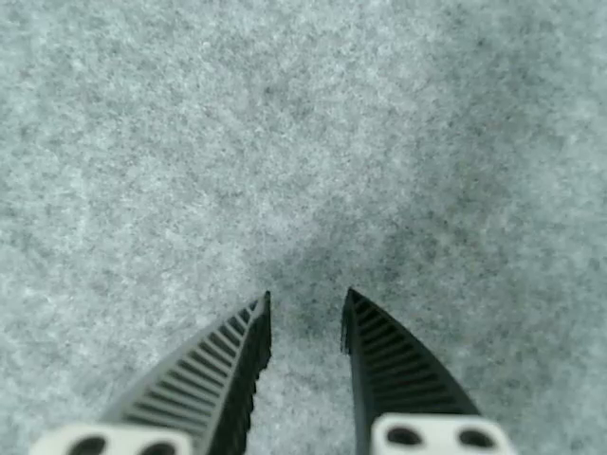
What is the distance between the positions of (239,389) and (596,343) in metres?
0.125

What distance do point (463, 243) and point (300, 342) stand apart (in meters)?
0.061

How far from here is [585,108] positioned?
5.30 inches

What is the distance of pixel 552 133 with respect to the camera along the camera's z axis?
135 millimetres

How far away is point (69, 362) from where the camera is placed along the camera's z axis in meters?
0.133

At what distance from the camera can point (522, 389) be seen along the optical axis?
14.5 centimetres

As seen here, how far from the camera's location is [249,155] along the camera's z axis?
5.06 inches

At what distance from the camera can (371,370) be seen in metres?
0.092

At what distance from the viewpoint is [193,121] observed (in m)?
0.126

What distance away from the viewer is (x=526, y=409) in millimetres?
146

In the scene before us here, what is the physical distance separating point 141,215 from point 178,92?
38mm

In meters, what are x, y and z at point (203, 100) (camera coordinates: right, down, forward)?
(-0.026, -0.036, 0.125)

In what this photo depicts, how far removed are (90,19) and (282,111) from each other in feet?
0.190

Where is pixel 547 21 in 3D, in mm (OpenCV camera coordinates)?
(76, -61, 130)

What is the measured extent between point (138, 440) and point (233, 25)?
0.106m

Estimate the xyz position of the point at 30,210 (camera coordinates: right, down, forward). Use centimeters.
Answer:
(-7.7, -0.4, 12.6)

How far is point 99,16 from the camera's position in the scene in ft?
0.390

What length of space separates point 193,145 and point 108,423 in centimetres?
7.7
